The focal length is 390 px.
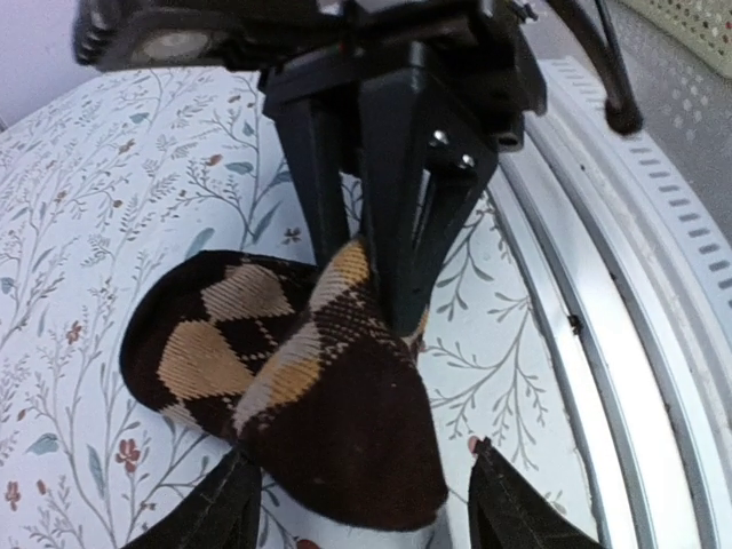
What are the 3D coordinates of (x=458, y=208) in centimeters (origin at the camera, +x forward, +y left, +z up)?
(13.5, -3.4, 2.1)

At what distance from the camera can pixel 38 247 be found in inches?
9.19

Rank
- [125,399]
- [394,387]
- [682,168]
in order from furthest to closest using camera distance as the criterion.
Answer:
[682,168] > [125,399] > [394,387]

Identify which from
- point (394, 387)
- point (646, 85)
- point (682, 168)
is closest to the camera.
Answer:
point (394, 387)

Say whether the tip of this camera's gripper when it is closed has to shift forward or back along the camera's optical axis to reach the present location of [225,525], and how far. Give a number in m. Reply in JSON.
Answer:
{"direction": "back", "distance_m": 0.024}

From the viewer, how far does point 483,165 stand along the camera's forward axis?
0.13m

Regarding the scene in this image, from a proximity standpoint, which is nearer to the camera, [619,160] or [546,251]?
[546,251]

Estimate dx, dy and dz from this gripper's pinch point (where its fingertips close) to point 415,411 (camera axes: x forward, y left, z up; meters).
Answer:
(-0.003, -0.013, 0.017)

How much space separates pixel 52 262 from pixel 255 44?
0.821 ft

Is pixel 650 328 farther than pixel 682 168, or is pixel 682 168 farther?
pixel 682 168

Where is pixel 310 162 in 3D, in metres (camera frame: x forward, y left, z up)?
(0.123, 0.017, 0.035)

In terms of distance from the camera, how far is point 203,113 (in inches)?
11.23

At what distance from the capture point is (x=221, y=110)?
282 millimetres

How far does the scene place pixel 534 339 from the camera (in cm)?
14.4

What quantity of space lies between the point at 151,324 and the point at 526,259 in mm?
164

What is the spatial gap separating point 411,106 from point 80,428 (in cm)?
20.2

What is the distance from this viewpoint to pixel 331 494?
7.2 cm

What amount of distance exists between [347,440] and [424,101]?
8.8 cm

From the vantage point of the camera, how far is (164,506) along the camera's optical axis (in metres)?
0.12

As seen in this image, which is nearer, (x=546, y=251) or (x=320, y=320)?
(x=320, y=320)

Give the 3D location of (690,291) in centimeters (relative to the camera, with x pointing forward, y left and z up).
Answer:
(13.8, -15.3, -1.0)

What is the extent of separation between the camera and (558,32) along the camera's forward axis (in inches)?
11.33

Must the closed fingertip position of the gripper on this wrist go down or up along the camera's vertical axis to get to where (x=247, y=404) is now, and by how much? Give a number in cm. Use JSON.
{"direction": "up", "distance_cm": 1.7}

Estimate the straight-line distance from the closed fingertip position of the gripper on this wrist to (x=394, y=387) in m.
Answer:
0.02

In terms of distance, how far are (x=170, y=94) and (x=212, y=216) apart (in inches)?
8.15

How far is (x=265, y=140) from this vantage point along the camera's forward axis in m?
0.24

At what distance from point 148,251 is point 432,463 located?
197mm
